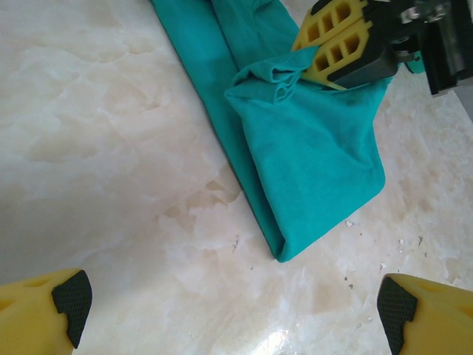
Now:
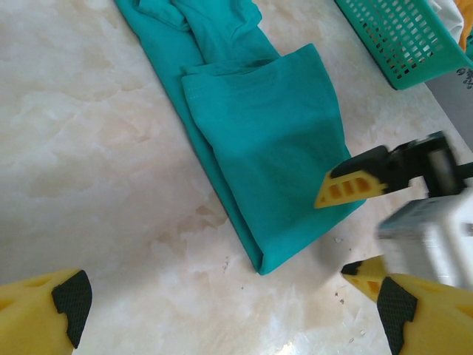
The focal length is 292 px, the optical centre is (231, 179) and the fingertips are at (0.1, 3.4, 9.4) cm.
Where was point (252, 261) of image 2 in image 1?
[269, 245]
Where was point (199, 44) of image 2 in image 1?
[216, 13]
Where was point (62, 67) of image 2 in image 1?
[65, 23]
